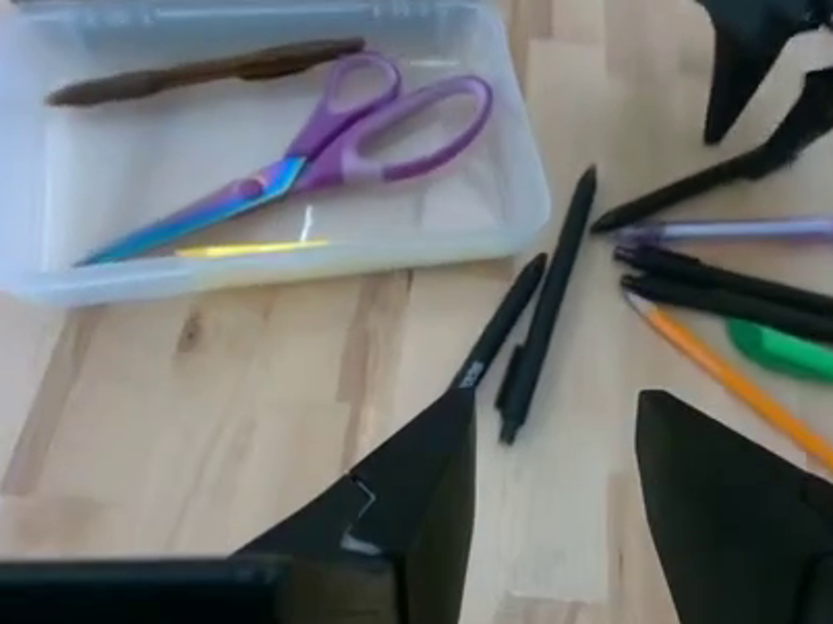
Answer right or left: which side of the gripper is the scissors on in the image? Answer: left
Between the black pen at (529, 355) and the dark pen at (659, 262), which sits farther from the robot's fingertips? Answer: dark pen
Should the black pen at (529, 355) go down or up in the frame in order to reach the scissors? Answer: up
